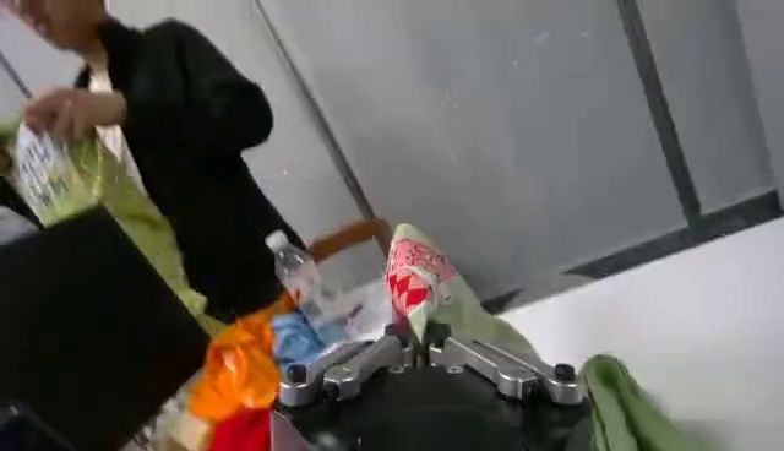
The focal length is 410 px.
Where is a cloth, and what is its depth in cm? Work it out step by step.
Location: (238, 382)
Edges: (208, 349), (275, 363)
Size in pixels = √((275 - 208)² + (363 - 349)²) = 68 px
True size ≈ 10.7 cm
Depth = focal length × true size / size in pixels = 410 × 10.7 / 68 = 64.5 cm
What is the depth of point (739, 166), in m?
1.575
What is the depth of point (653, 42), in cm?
148.1
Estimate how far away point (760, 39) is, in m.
1.332
